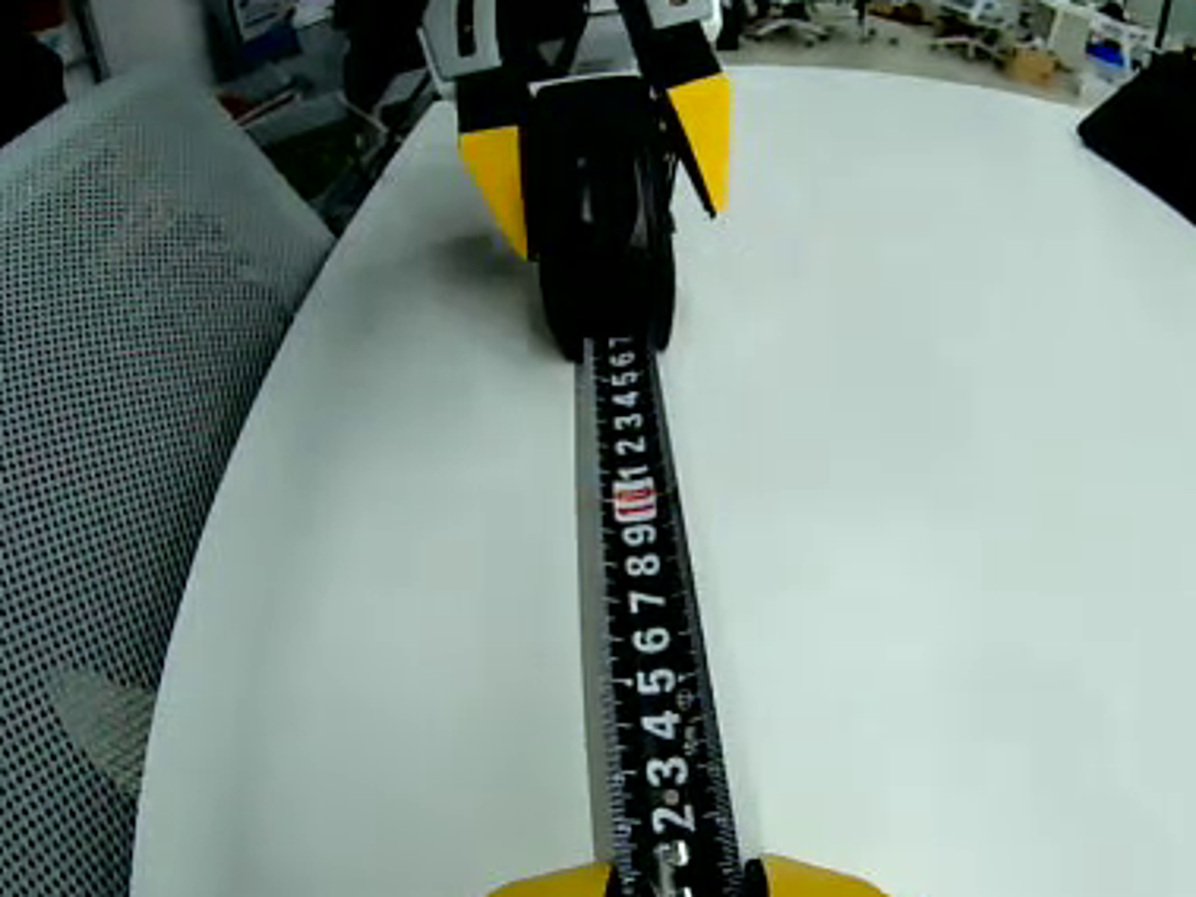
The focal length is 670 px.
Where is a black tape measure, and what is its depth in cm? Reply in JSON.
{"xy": [667, 772], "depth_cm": 12.9}
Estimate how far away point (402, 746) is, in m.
0.144
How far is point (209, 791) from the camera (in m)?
0.133
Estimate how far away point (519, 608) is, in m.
0.167
